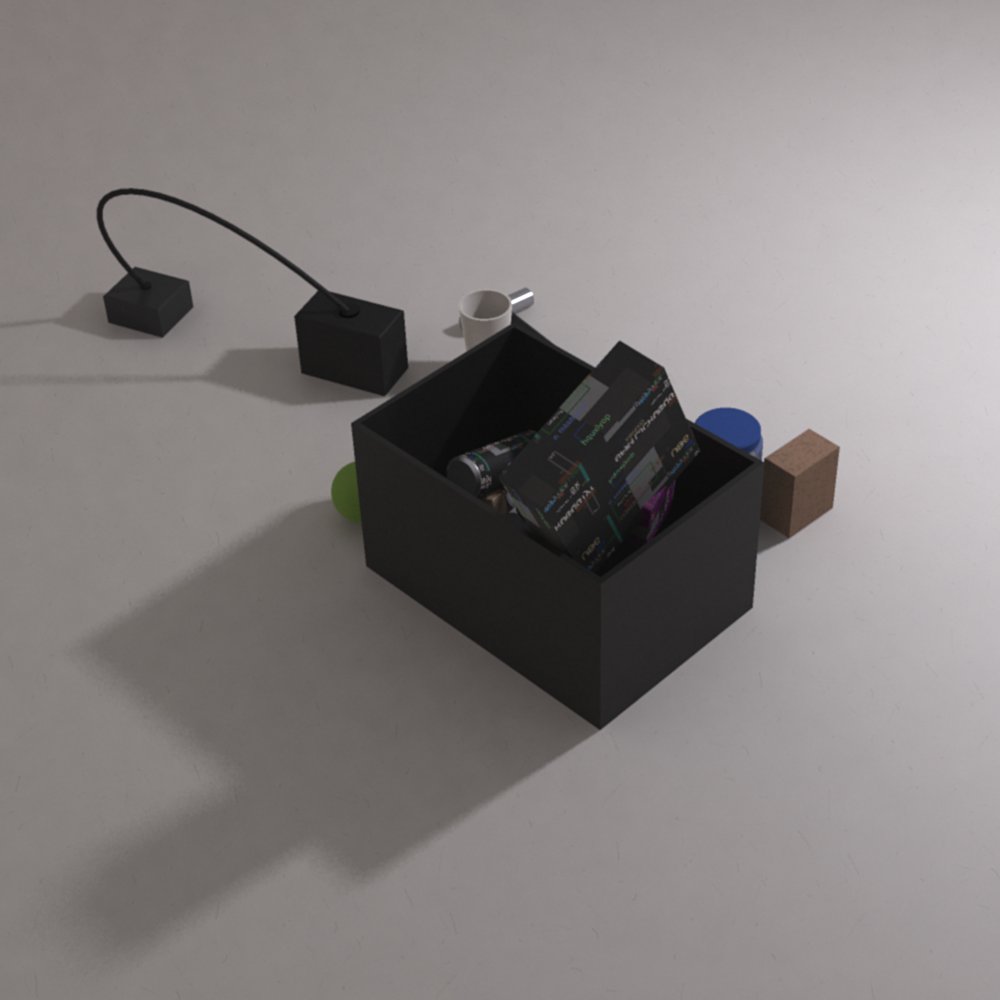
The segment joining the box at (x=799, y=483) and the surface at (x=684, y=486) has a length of 0.16 m.
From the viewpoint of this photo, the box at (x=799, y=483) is 2.23 m away.
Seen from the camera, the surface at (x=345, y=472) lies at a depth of 2.29 m.
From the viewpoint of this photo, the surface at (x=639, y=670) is 2.06 m away.
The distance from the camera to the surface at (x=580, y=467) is 1.88 m.
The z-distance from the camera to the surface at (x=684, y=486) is 2.16 m.
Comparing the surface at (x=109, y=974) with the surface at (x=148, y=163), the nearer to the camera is the surface at (x=109, y=974).
